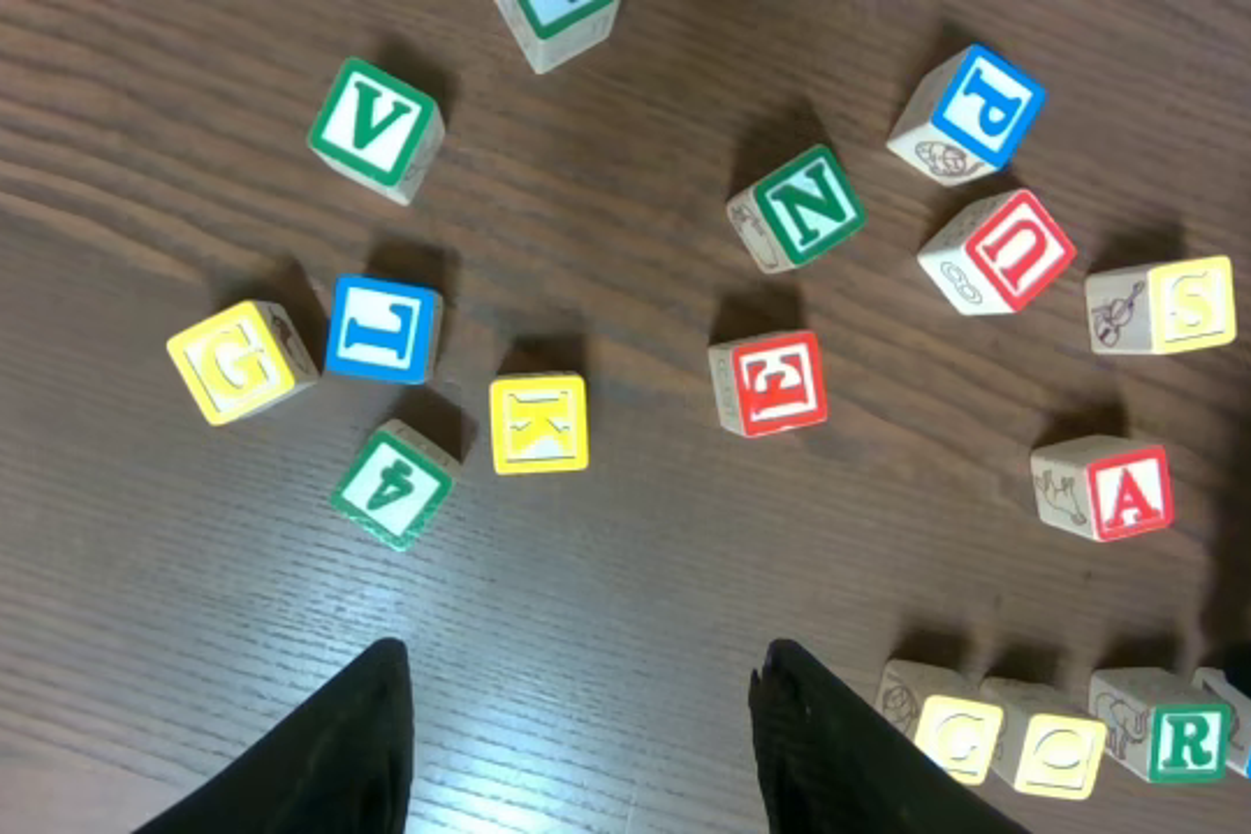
Question: Turn this picture through a full turn: is the yellow block at (1191,304) then on the left or right of it?
Answer: right

Question: Suppose the yellow block at (1191,304) and the blue-faced cube at (976,103) swapped positions. From the camera's view, which side of the yellow block at (1191,304) would the blue-faced cube at (976,103) sit on, right or left?
Answer: right

Question: Swiping on a touchscreen showing this image from the yellow cube at (538,401) straight over to the blue-faced cube at (976,103), would the swipe go left or right?
Answer: right

